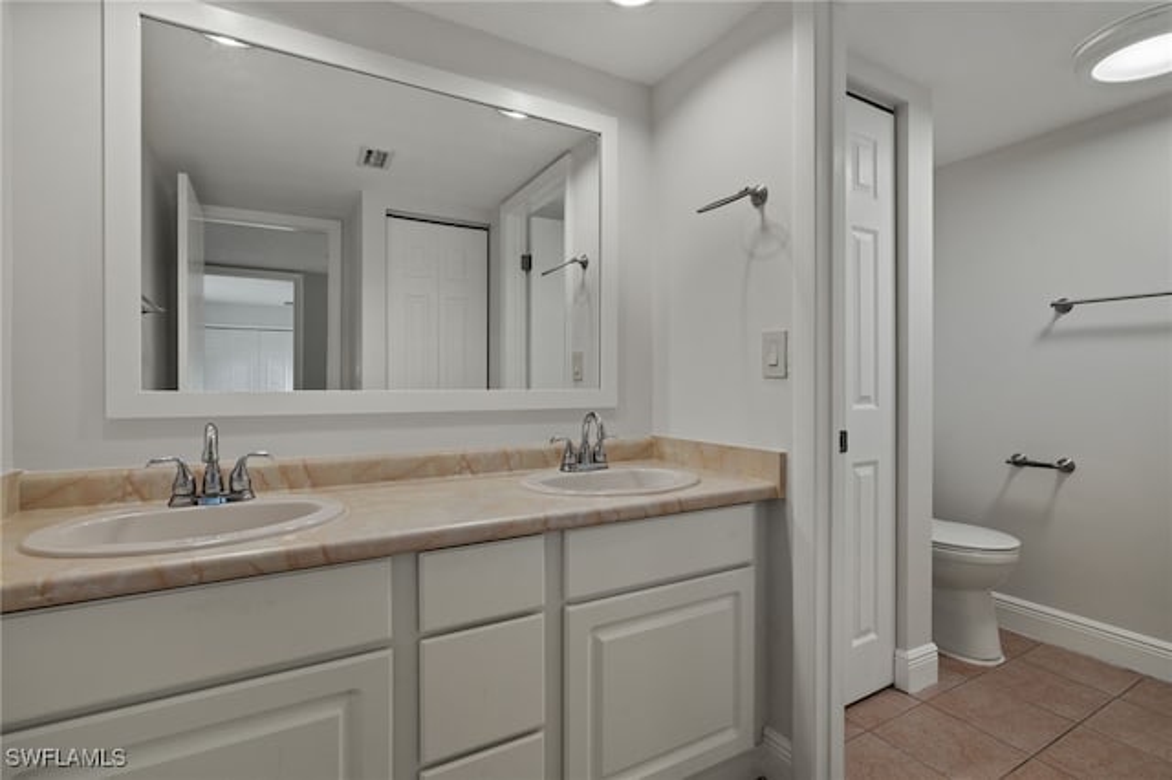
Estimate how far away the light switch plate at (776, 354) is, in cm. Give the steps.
Opposite edges: (775, 330), (774, 379)
Real size ≈ 13.8 cm
Size in the image = sqrt((775 - 774)^2 + (379 - 330)^2) = 49 px
Focal length ≈ 570 px
Depth = focal length * real size / size in the image = 570 * 13.8 / 49 = 160.5 cm
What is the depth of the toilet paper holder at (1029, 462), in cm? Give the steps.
Opposite edges: (1006, 458), (1076, 467)
Real size ≈ 30.1 cm
Size in the image = sqrt((1076 - 1006)^2 + (467 - 458)^2) = 71 px
Depth = focal length * real size / size in the image = 570 * 30.1 / 71 = 241.6 cm
